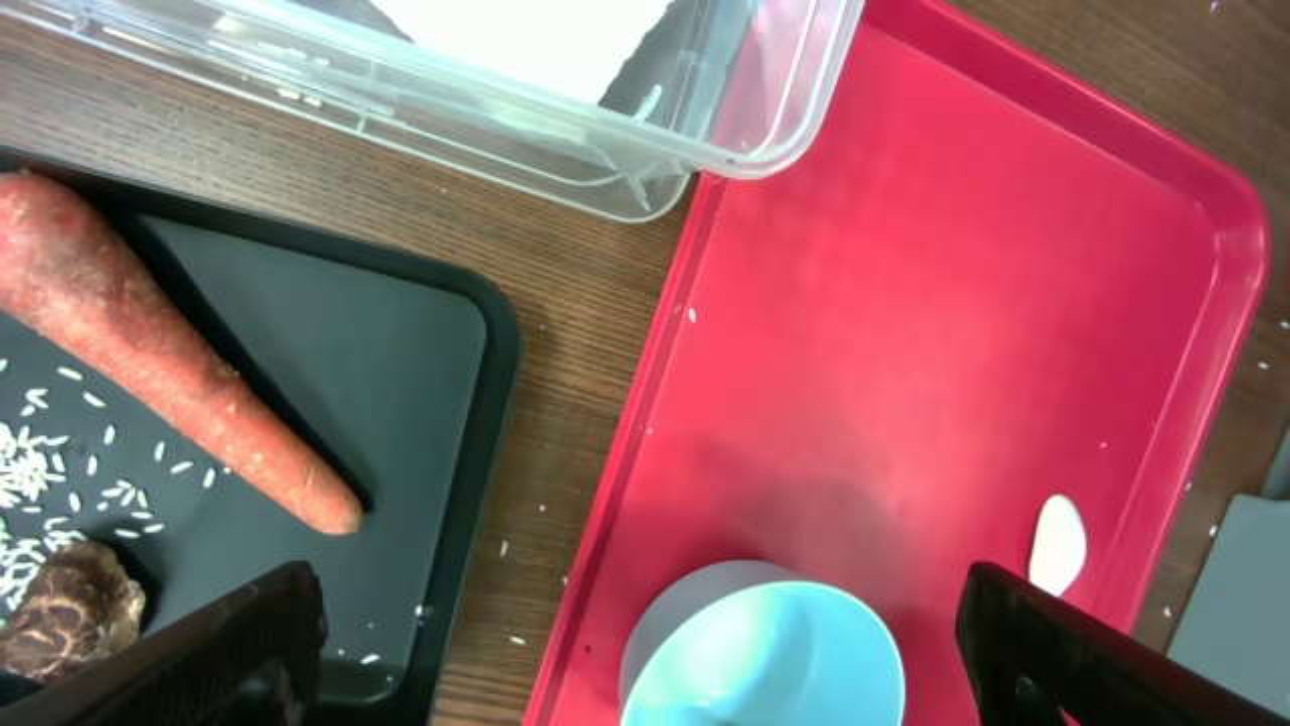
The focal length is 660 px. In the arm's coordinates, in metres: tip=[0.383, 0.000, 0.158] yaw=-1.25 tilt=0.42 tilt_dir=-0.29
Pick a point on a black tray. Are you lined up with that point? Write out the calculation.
Black tray: at (365, 333)
Spot straight below the gripper: (536, 401)
Gap right in the image ≈ -0.061 m
Gap up in the image ≈ 0.028 m
Image right, in the arm's axes = (cos(yaw), sin(yaw)) = (cos(-1.25), sin(-1.25)) = (0.315, -0.949)
Image up, in the arm's axes = (-sin(yaw), cos(yaw)) = (0.949, 0.315)
Move = gap right · image right + gap up · image up = -0.061 · (0.315, -0.949) + 0.028 · (0.949, 0.315) = (0.007, 0.067) m
Goal = tip + move = (0.383, 0.000) + (0.007, 0.067) = (0.390, 0.067) m
Distance to move = √(0.007² + 0.067²) = 0.067 m
Lined up (within 0.02 m)? 0.067 ≥ 0.02, so no
